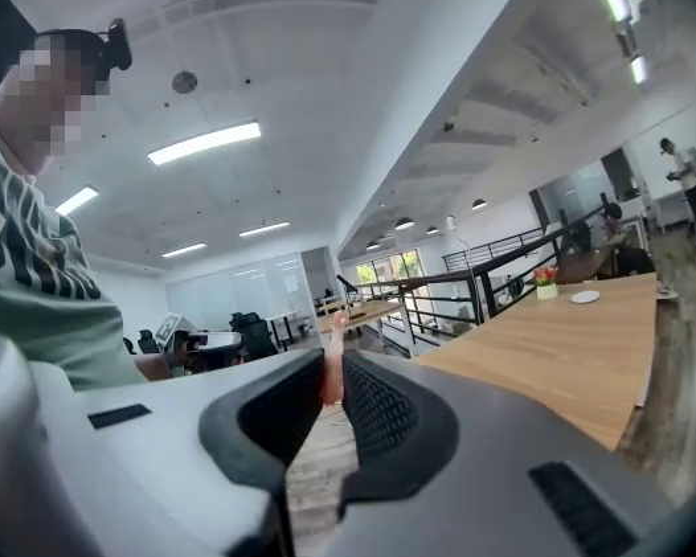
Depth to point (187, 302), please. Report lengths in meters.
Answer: ~5.001 m
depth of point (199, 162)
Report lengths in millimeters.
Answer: ~2620 mm
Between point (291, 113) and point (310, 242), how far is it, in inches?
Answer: ~151.0 in
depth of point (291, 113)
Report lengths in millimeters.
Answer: ~2296 mm
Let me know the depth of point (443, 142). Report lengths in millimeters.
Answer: ~4027 mm
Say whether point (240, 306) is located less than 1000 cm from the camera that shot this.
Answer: yes
